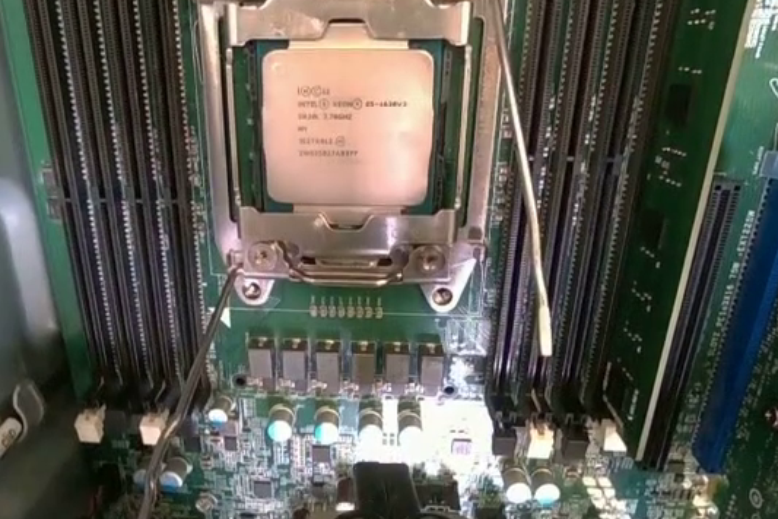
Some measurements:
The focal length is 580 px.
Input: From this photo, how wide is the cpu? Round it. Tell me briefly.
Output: Around 4cm across.
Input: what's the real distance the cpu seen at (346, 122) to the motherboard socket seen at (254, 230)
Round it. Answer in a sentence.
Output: That's roughly 4cm.
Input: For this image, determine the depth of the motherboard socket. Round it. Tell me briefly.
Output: About 16cm.
